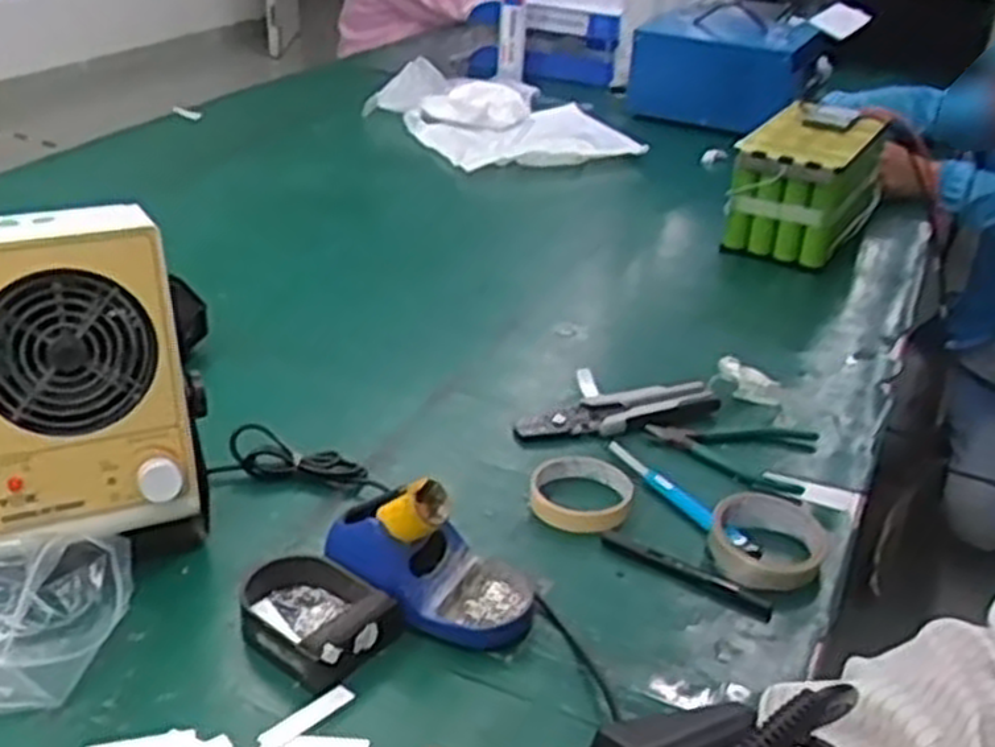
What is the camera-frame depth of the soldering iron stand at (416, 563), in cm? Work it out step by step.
Edge pixels: (356, 504), (523, 640)
True size parallel to the image plane ~ 15.3 cm
Size in the image = sqrt((523 - 356)**2 + (640 - 504)**2) = 215 px
Focal length ~ 1030 px
Depth = focal length * true size / size in the image = 1030 * 15.3 / 215 = 73.3 cm
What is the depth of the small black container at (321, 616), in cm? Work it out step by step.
Edge pixels: (255, 571), (369, 658)
True size parallel to the image plane ~ 9.9 cm
Size in the image = sqrt((369 - 255)**2 + (658 - 571)**2) = 143 px
Depth = focal length * true size / size in the image = 1030 * 9.9 / 143 = 71.3 cm
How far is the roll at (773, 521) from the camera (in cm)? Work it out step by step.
Edge pixels: (706, 541), (829, 541)
True size parallel to the image plane ~ 9.7 cm
Size in the image = 829 - 706 = 123 px
Depth = focal length * true size / size in the image = 1030 * 9.7 / 123 = 81.2 cm
